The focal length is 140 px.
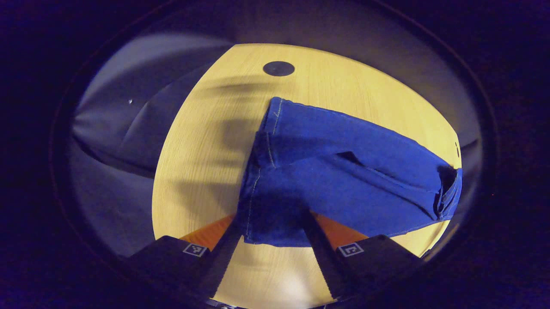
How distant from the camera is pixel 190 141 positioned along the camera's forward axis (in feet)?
0.490

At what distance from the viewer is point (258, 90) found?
17.0cm

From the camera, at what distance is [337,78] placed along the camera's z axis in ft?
0.578

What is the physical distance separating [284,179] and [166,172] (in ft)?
0.505

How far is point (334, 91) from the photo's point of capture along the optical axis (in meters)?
0.171

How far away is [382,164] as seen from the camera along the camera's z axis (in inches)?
5.34

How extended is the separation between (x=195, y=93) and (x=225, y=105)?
7.2 centimetres

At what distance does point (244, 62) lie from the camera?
0.610 ft

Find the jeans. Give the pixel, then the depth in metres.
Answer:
(335, 171), 0.140 metres

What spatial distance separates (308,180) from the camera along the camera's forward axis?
13.8 cm

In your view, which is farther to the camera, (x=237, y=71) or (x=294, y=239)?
(x=237, y=71)

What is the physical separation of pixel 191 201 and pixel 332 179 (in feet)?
0.542

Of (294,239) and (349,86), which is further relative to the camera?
(349,86)

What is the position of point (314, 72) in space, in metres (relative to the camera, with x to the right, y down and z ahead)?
(0.065, -0.157, 0.178)

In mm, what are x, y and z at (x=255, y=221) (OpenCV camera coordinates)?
(-20, 76, 127)

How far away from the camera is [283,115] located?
0.506 feet

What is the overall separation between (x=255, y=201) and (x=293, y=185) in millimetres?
44

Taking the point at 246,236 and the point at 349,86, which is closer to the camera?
the point at 246,236
